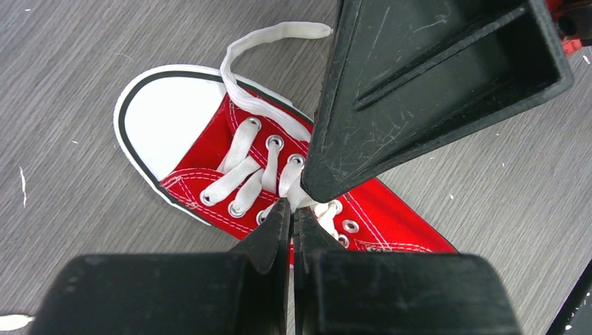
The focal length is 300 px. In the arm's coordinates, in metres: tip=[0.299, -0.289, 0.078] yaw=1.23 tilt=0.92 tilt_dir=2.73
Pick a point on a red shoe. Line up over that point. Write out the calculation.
Red shoe: at (214, 139)
Spot straight below the gripper: (282, 198)
Offset right in the image ≈ -0.040 m
Offset up in the image ≈ 0.035 m
Image right, in the arm's axes = (cos(yaw), sin(yaw)) = (cos(1.23), sin(1.23)) = (0.334, 0.942)
Image up, in the arm's axes = (-sin(yaw), cos(yaw)) = (-0.942, 0.334)
Move = offset right × image right + offset up × image up = -0.040 × (0.334, 0.942) + 0.035 × (-0.942, 0.334) = (-0.046, -0.026) m
Target = tip + move = (0.299, -0.289) + (-0.046, -0.026) = (0.253, -0.315) m
Length of the move = √((-0.046)² + (-0.026)²) = 0.053 m
Already lined up (within 0.02 m)? 0.053 ≥ 0.02, so no
